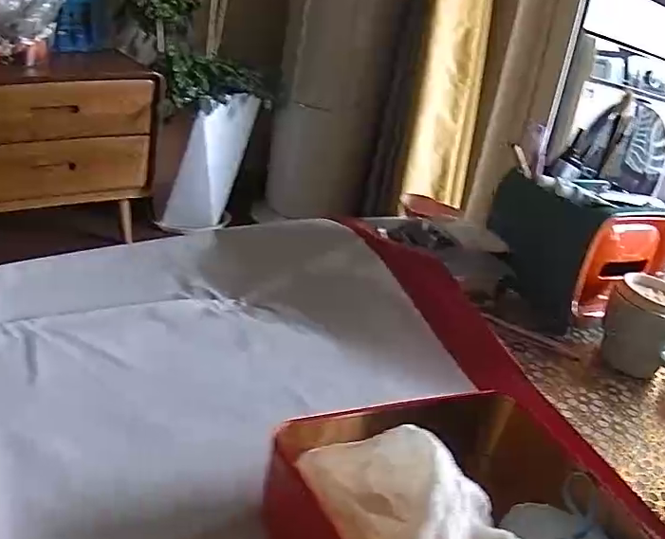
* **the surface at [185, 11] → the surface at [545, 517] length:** 1694 mm
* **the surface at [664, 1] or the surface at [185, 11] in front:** the surface at [185, 11]
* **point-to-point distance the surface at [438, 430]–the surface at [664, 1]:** 2388 mm
